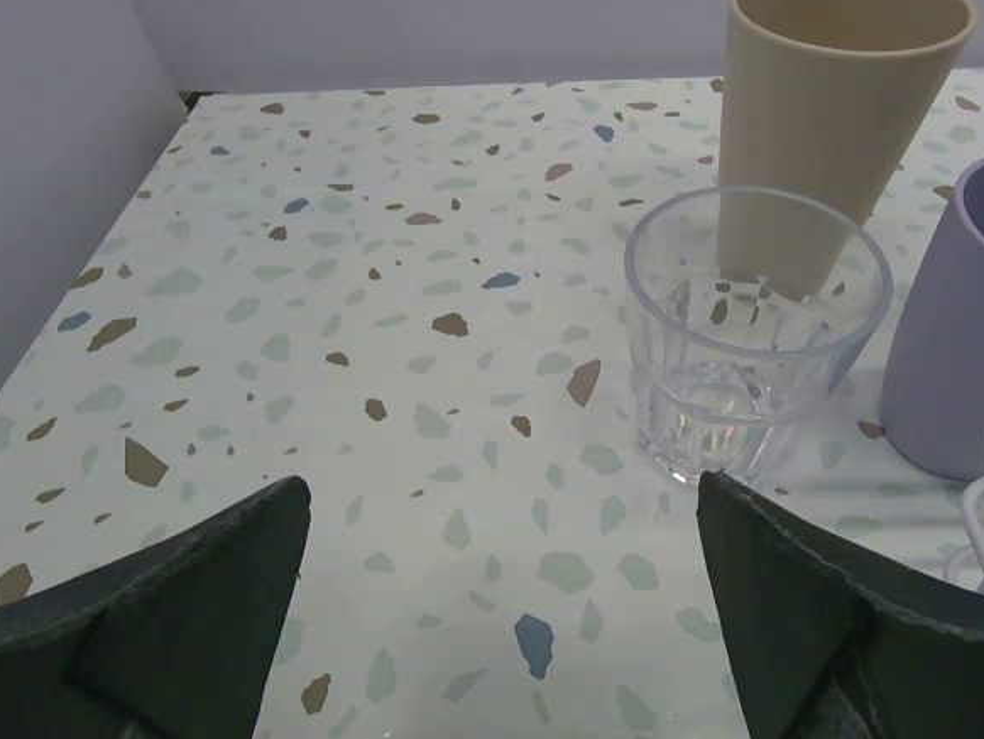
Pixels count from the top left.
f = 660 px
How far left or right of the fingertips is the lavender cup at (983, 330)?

My estimate is 143 millimeters right.

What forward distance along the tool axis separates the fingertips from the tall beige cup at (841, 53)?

145 millimeters more.

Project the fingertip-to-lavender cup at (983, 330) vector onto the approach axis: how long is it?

Roughly 62 millimeters.

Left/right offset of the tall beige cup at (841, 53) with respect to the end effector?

109 millimeters right, approximately.

